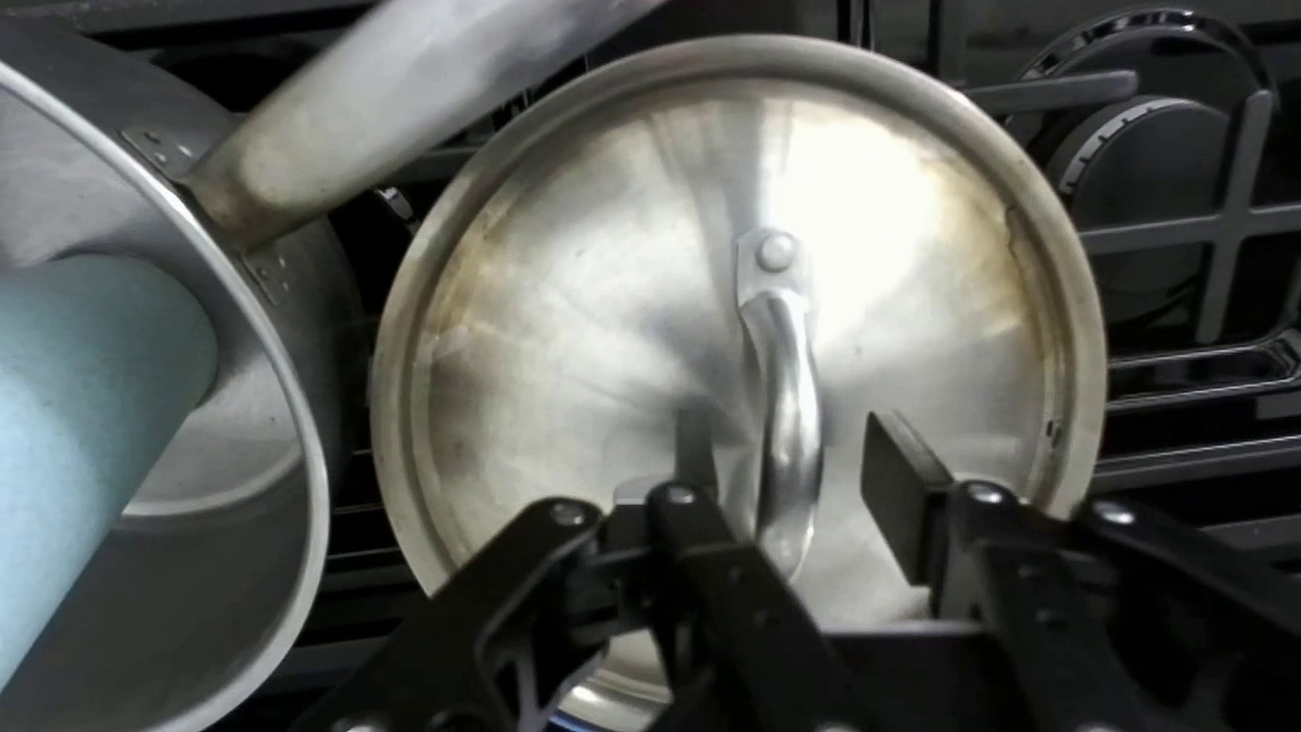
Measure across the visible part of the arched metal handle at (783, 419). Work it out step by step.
Real size ≈ 7.8 cm
Opposite edges: (769, 230), (795, 572)
Size in the image = sqrt((795 - 769)^2 + (572 - 230)^2) = 343 px
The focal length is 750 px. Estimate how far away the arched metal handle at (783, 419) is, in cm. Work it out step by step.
Depth = focal length * real size / size in the image = 750 * 7.8 / 343 = 17.1 cm
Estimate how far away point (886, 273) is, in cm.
18.6
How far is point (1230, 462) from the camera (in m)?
0.302
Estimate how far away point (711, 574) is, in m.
0.097
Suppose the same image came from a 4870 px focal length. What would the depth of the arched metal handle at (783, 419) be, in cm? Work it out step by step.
Depth = focal length * real size / size in the image = 4870 * 7.8 / 343 = 110.7 cm
